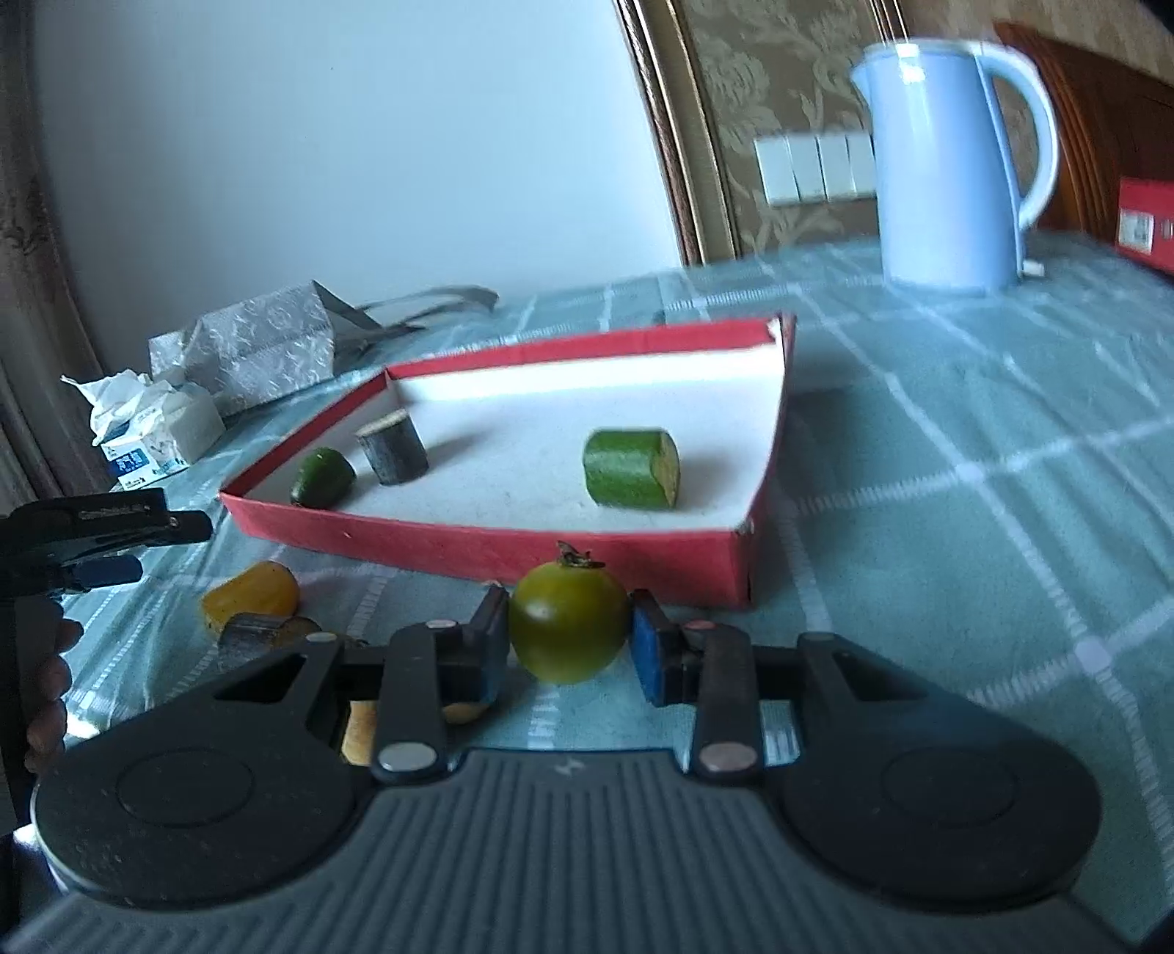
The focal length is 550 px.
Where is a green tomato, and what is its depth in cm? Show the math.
Pixel: (569, 607)
Edge pixels: (521, 663), (612, 576)
Apparent size = √((612 - 521)² + (663 - 576)²) = 126 px
True size ≈ 3.1 cm
Depth = focal length × true size / apparent size = 550 × 3.1 / 126 = 13.5 cm
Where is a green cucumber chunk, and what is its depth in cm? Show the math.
Pixel: (629, 468)
Edge pixels: (584, 469), (679, 469)
Apparent size = 679 - 584 = 95 px
True size ≈ 3.9 cm
Depth = focal length × true size / apparent size = 550 × 3.9 / 95 = 22.6 cm
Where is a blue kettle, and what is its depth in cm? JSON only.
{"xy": [955, 216], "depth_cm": 35.1}
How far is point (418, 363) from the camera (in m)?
0.425
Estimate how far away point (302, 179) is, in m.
0.723
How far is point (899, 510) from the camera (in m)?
0.190
